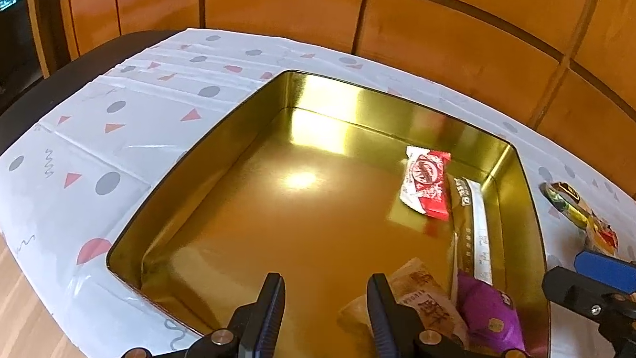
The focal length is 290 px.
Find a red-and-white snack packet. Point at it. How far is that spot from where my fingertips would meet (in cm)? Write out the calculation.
Where the fingertips would meet: at (325, 279), depth ≈ 13.1 cm
Red-and-white snack packet: at (423, 187), depth ≈ 25.3 cm
Forward = object depth - fingertip depth = 25.3 - 13.1 = 12.2 cm
Right of the fingertips ≈ 8.8 cm
Down from the fingertips ≈ -4.9 cm
Straight-line distance = √(forward² + right² + down²) = √(12.2² + 8.8² + (-4.9)²) = 15.8 cm
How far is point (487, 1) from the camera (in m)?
0.345
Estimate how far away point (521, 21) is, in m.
0.341
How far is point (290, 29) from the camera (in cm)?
51.7
